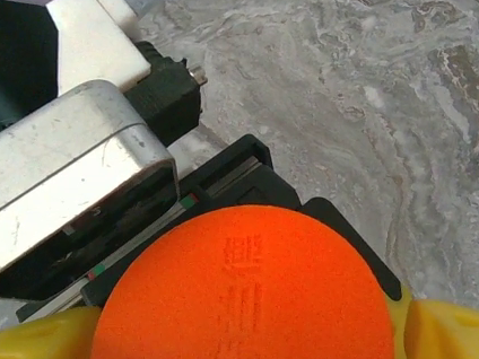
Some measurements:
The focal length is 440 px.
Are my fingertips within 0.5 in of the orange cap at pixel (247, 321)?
No
